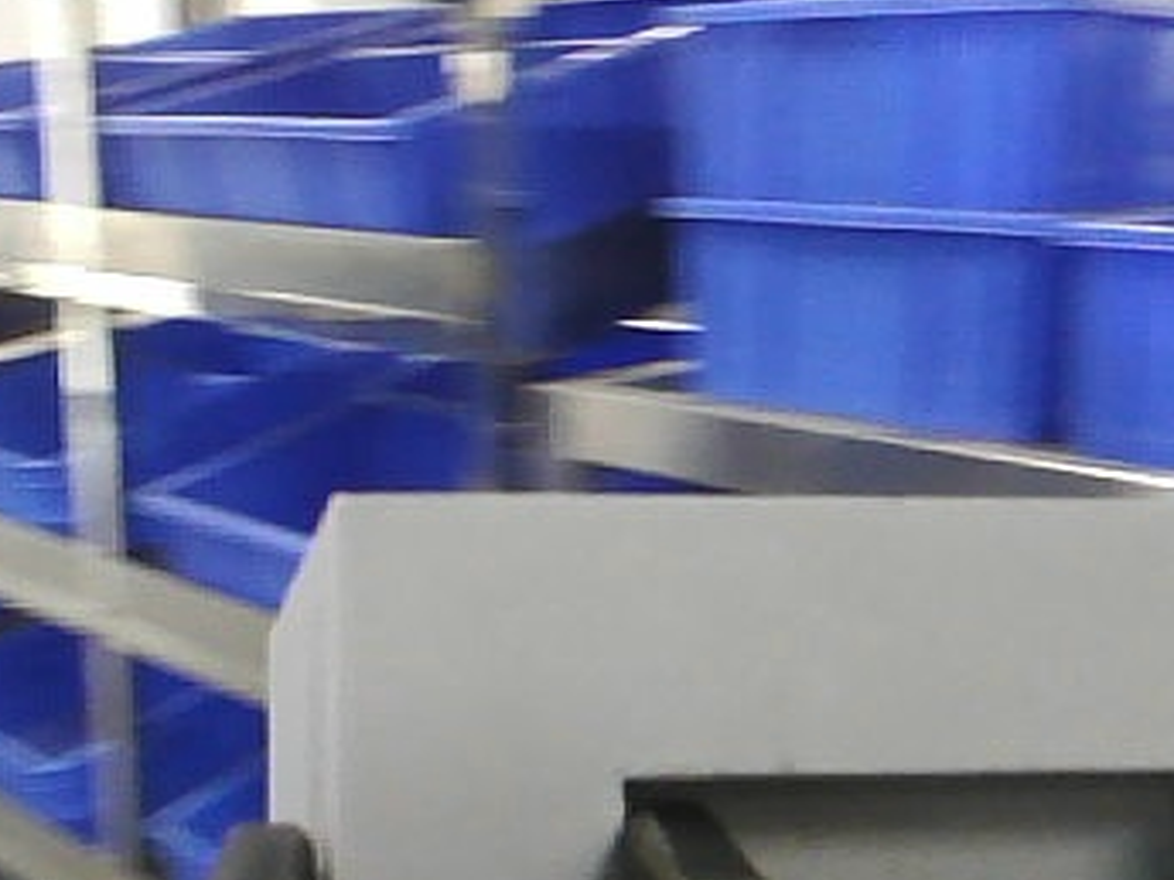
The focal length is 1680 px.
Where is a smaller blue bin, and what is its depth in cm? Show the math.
Position in the image: (848, 312)
Edges: (692, 313), (1061, 330)
Apparent span = sqrt((1061 - 692)**2 + (330 - 313)**2) = 369 px
Real span ~ 29.8 cm
Depth = focal length * real span / apparent span = 1680 * 29.8 / 369 = 135.7 cm
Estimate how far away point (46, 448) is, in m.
2.51
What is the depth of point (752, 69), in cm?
131.3
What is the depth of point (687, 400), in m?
1.38
